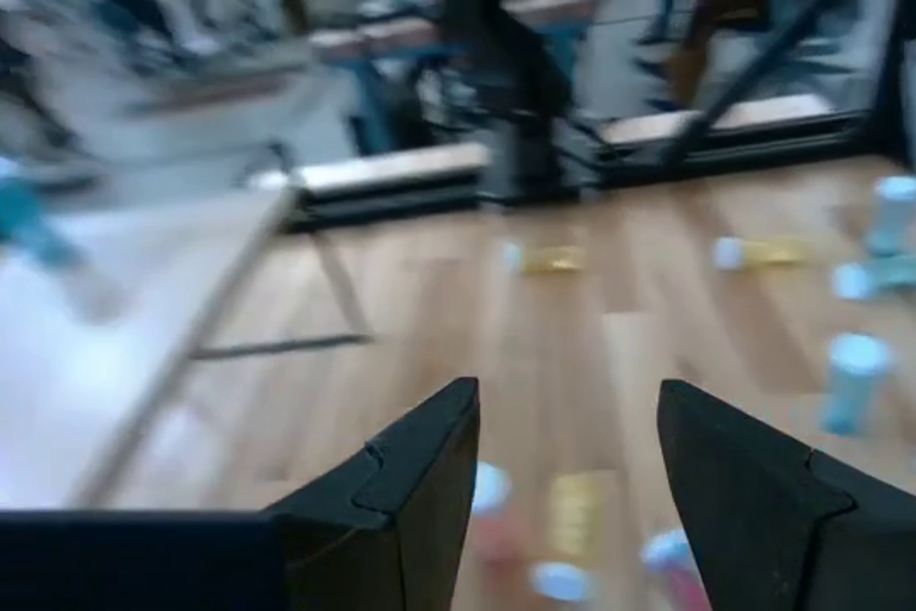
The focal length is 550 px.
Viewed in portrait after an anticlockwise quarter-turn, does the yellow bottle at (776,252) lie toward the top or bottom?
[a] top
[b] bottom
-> a
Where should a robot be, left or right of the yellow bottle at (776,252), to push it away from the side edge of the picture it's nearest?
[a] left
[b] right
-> b
